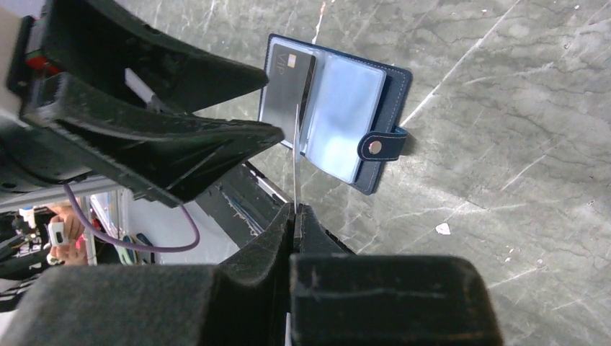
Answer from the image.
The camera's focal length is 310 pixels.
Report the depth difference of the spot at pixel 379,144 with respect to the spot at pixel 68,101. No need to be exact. 9 centimetres
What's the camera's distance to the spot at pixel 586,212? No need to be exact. 17 centimetres
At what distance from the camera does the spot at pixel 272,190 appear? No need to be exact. 36 centimetres
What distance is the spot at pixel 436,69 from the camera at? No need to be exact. 21 centimetres
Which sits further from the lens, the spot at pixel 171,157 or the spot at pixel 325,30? The spot at pixel 325,30
